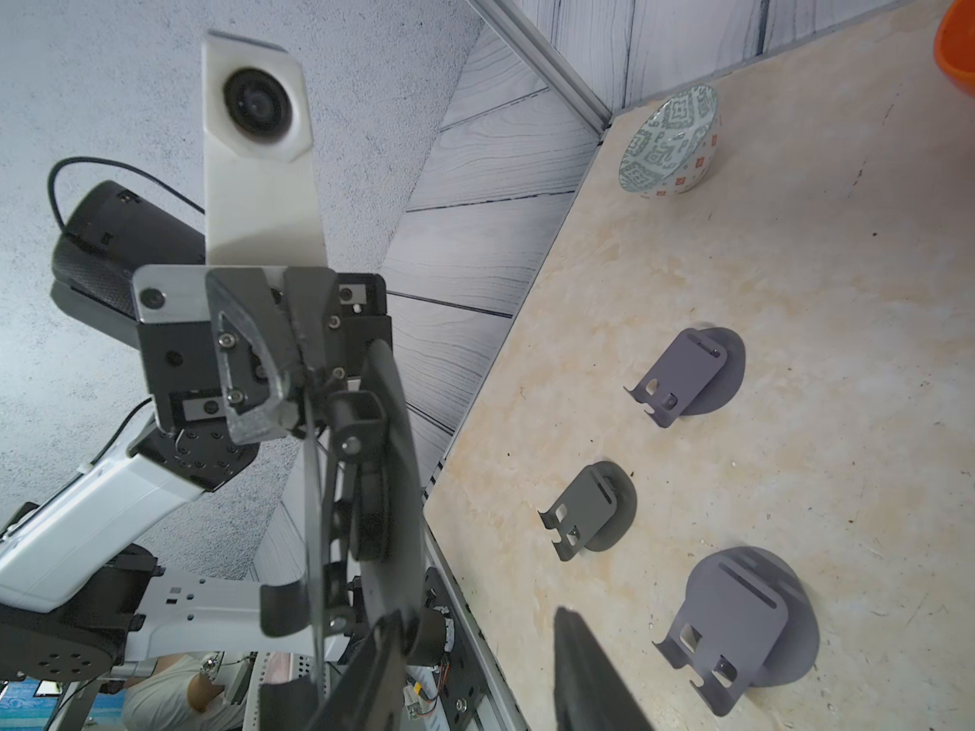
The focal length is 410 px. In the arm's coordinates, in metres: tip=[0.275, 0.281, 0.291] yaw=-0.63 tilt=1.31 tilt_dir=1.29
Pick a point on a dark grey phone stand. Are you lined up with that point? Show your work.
Dark grey phone stand: at (743, 633)
Going straight down, the gripper lands at: (872, 695)
Offset right in the picture ≈ -0.050 m
Offset up in the picture ≈ 0.033 m
Picture right, in the arm's axes = (cos(yaw), sin(yaw)) = (cos(-0.63), sin(-0.63)) = (0.808, -0.589)
Picture up, in the arm's axes = (-sin(yaw), cos(yaw)) = (0.589, 0.808)
Move = offset right × picture right + offset up × picture up = -0.050 × (0.808, -0.589) + 0.033 × (0.589, 0.808) = (-0.021, 0.056) m
Target = tip + move = (0.275, 0.281) + (-0.021, 0.056) = (0.254, 0.337) m
Length of the move = √((-0.021)² + 0.056²) = 0.060 m
Lined up (within 0.02 m)? 0.060 ≥ 0.02, so no
